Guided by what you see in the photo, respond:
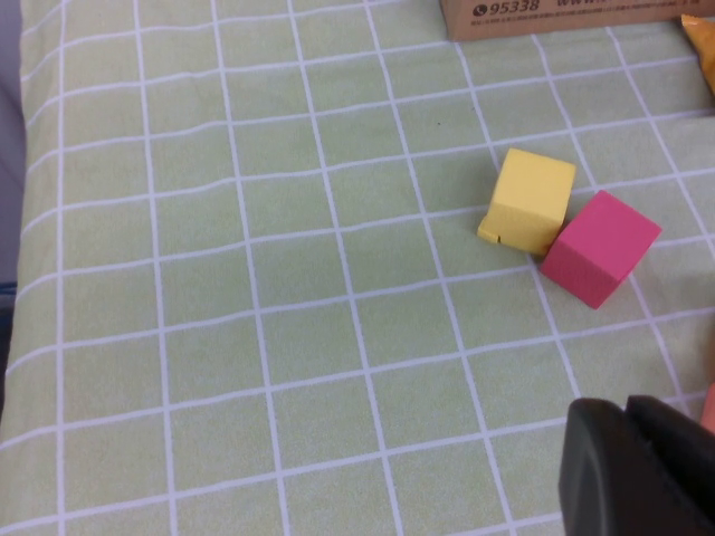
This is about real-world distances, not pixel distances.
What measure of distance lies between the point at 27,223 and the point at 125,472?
160 mm

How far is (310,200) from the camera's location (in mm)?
379

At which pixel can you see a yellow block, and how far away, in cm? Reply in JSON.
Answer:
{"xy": [527, 203], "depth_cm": 33.5}

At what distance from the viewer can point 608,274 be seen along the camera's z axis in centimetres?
31.9

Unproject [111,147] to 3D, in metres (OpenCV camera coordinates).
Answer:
(-0.142, -0.076, 0.397)

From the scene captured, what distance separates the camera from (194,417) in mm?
324

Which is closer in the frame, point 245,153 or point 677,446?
point 677,446

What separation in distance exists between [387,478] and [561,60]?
280 mm

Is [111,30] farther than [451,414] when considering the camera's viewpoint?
Yes

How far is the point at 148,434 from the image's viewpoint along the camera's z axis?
32.0cm

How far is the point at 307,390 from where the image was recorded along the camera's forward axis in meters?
0.329

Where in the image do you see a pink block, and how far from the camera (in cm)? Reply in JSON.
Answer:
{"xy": [599, 246], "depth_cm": 32.4}

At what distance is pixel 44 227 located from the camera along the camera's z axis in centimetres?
37.5

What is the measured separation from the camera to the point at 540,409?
12.78 inches

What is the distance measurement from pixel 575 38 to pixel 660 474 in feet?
1.323

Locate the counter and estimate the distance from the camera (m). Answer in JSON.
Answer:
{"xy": [222, 279], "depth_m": 0.357}

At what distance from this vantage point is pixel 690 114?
0.406m

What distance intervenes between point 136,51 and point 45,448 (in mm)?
250

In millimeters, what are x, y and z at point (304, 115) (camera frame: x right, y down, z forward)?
(-30, -98, 407)

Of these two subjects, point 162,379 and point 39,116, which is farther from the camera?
point 39,116
